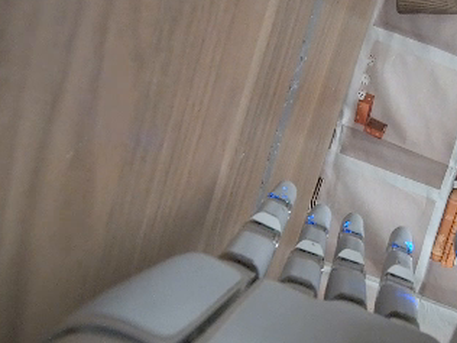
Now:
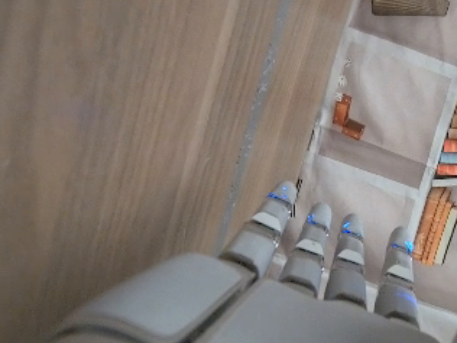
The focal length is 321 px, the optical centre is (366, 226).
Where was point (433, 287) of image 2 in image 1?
[451, 288]
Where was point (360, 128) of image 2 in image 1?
[382, 126]
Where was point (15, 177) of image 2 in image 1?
[77, 169]
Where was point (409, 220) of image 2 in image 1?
[430, 221]
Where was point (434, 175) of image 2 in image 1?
[456, 176]
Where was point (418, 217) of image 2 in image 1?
[439, 218]
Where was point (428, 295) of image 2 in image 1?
[446, 298]
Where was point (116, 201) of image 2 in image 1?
[161, 196]
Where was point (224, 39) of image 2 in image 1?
[264, 35]
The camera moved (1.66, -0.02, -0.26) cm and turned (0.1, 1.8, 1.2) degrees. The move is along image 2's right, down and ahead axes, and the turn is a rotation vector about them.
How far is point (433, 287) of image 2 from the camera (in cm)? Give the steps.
In image 1: (451, 288)
Lens distortion: small, but non-square pixels can throw off triangulation
Estimated depth ≈ 60.2 cm
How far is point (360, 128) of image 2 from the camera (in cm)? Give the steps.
In image 1: (382, 126)
Lens distortion: small, but non-square pixels can throw off triangulation
Estimated depth ≈ 54.5 cm
